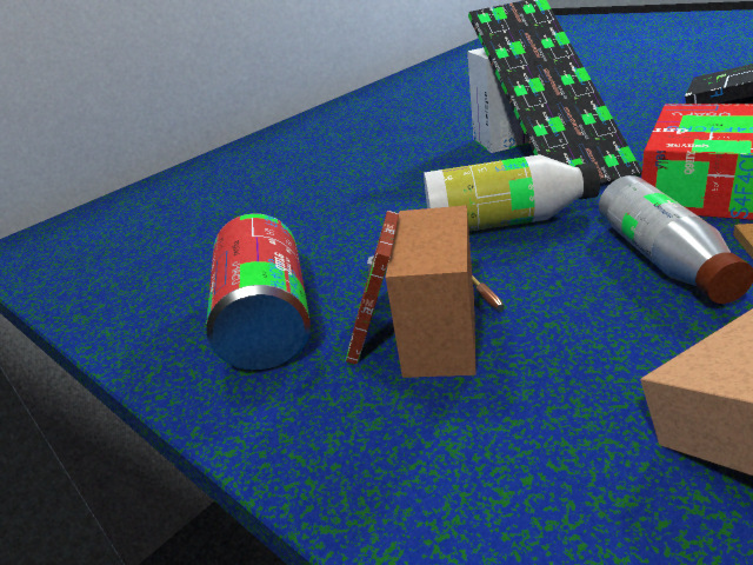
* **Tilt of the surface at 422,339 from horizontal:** 90°
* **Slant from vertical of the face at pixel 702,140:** 90°
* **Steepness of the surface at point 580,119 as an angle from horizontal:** 36°
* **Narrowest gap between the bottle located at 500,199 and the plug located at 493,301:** 64 mm
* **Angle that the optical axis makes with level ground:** 31°
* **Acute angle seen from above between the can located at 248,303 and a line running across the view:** 79°
